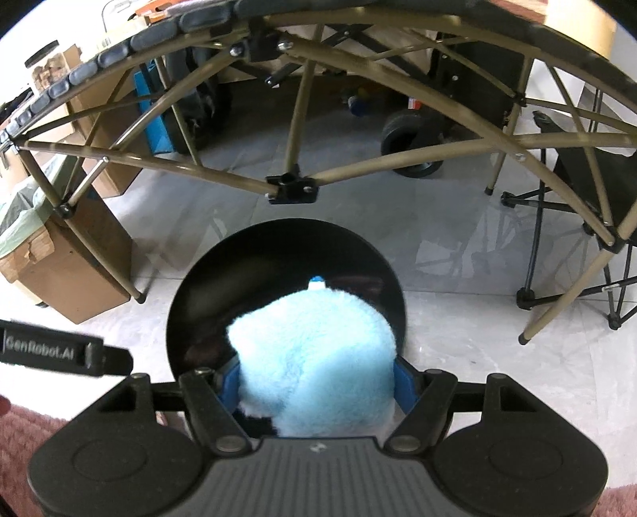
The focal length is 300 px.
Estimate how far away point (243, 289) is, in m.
0.346
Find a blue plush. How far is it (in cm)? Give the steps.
Pixel: (315, 358)
Edge pixels: (238, 360), (396, 354)
Size in the image = sqrt((396 - 238)**2 + (360 - 354)**2) = 158 px
Actual size ~ 6.7 cm
Distance = focal length * actual size / size in the image = 300 * 6.7 / 158 = 12.7 cm
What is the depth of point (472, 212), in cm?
65.4
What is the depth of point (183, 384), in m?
0.083
